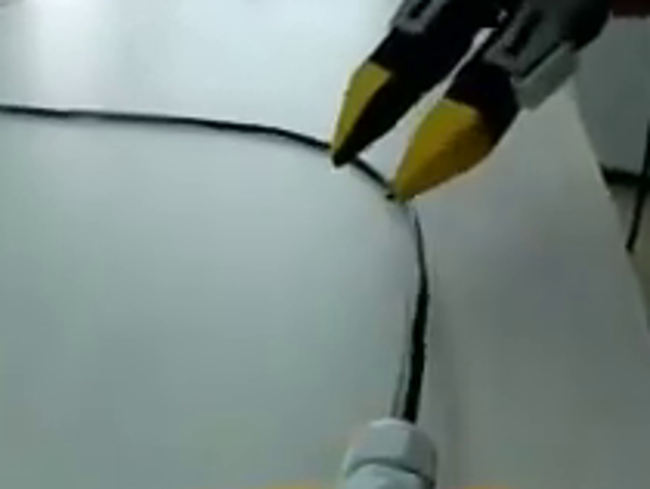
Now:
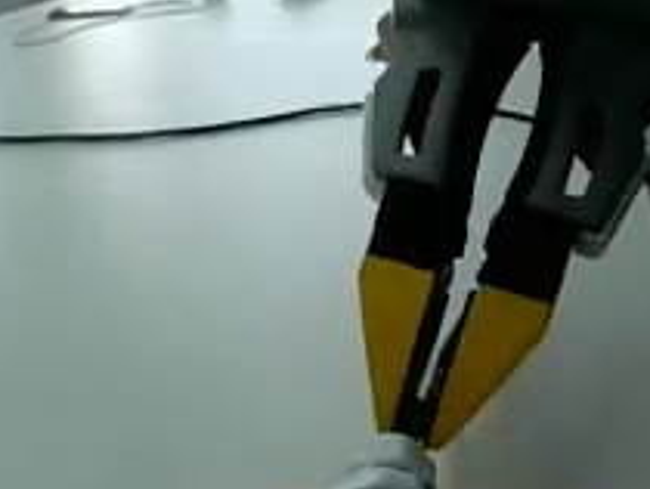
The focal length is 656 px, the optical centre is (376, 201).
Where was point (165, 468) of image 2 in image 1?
[97, 454]
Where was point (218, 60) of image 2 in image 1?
[168, 31]
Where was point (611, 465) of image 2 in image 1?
[567, 464]
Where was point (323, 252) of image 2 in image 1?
[269, 230]
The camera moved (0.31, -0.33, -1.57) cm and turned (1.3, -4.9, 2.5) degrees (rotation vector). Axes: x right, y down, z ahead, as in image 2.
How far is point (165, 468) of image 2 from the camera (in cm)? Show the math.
In image 1: (97, 454)
Lens distortion: too large to triangulate
Estimated depth ≈ 23.1 cm
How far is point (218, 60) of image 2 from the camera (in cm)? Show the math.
In image 1: (168, 31)
Lens distortion: too large to triangulate
Estimated depth ≈ 82.1 cm
